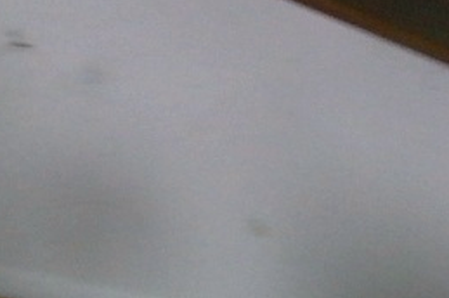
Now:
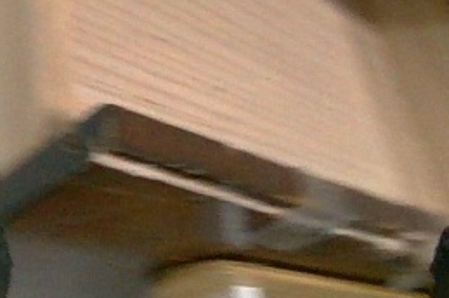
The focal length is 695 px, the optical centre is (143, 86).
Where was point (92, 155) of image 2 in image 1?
moved
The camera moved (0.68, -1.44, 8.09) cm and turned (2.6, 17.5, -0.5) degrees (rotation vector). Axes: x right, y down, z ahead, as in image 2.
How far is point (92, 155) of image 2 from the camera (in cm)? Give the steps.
Match in image 1: it moved, so can't triangulate
Estimated depth ~ 13.1 cm
